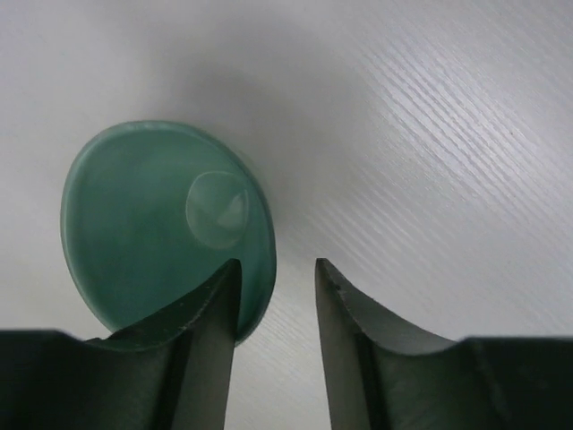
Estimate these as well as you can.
Prompt: how much further is the surface at x=48, y=246 than the surface at x=511, y=188 from the cam
No need to be exact.
Response: roughly 2 in

Prompt: how much further is the surface at x=165, y=219 than the surface at x=148, y=139 from the cam
No need to be exact.
Response: roughly 1 in

Prompt: How far is the surface at x=48, y=246 located from the surface at x=511, y=188? No need to be exact.
Response: roughly 10 in

Prompt: i need the depth for the surface at x=158, y=116
No need to be exact.
Response: roughly 7 in

Prompt: How much is the distance from the surface at x=405, y=219 to the surface at x=111, y=112? No need to be exact.
Response: roughly 6 in

